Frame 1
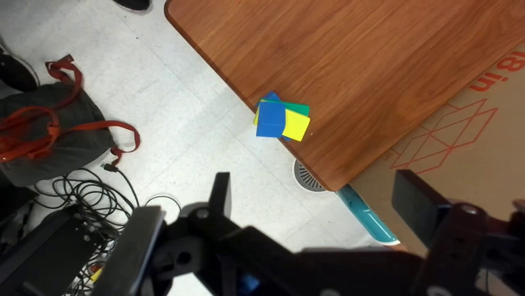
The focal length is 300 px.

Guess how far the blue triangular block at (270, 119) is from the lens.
It's 33.1 centimeters away.
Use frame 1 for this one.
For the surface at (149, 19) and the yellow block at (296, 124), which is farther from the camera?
That's the surface at (149, 19).
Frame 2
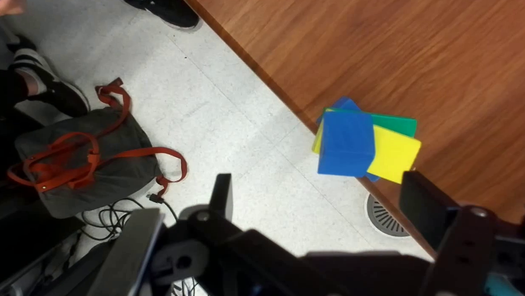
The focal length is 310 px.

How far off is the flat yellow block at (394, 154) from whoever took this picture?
About 18.2 centimeters.
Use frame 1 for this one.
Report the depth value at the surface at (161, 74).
About 109.5 centimeters.
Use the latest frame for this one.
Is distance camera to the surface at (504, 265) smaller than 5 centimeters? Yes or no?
no
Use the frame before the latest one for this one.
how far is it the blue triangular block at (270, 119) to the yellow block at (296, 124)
Estimated: 3.1 centimeters.
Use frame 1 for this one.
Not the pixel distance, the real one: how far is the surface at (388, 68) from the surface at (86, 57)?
Around 103.3 centimeters.
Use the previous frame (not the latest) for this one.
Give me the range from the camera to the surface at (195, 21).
I'd estimate 36.4 centimeters.
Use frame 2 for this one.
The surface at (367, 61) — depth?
Depth: 24.8 centimeters.
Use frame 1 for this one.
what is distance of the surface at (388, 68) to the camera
It's about 40.2 centimeters away.
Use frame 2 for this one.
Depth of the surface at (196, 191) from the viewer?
The camera is 112.6 centimeters from the surface at (196, 191).
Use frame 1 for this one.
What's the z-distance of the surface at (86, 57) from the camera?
Somewhere near 104.7 centimeters.
